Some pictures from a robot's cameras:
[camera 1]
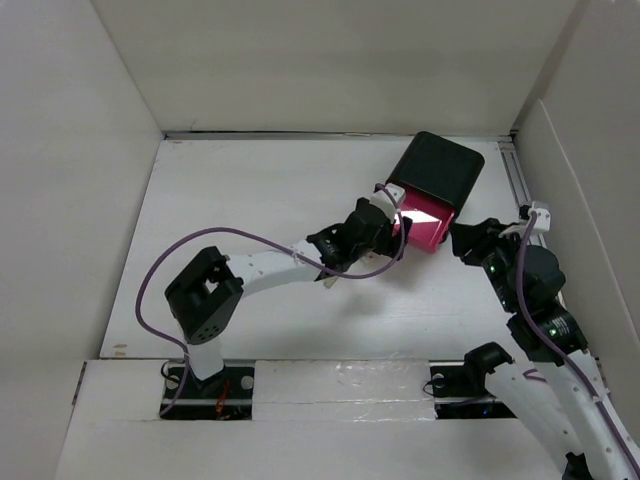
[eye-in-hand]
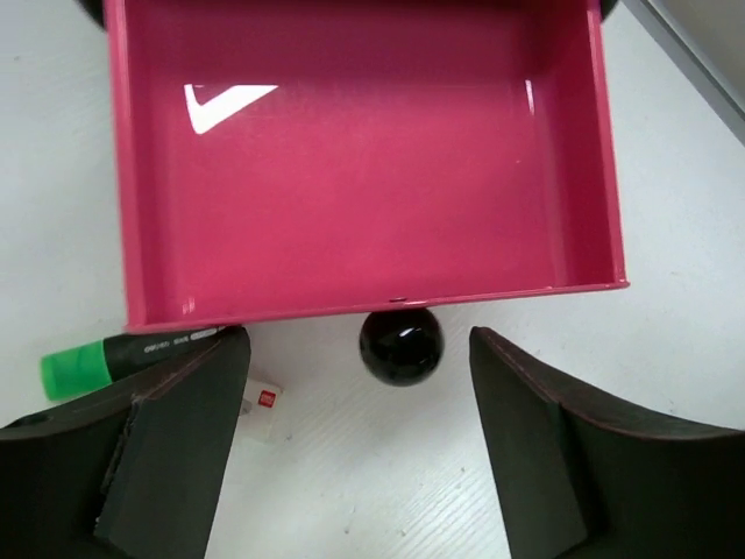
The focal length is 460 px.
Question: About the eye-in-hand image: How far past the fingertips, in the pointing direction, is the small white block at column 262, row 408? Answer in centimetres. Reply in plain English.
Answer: About 2.9 cm.

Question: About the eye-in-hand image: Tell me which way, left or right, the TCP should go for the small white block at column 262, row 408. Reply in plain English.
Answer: That's left.

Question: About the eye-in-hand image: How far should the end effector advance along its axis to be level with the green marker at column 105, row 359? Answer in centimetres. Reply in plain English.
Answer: 4.1 cm ahead.

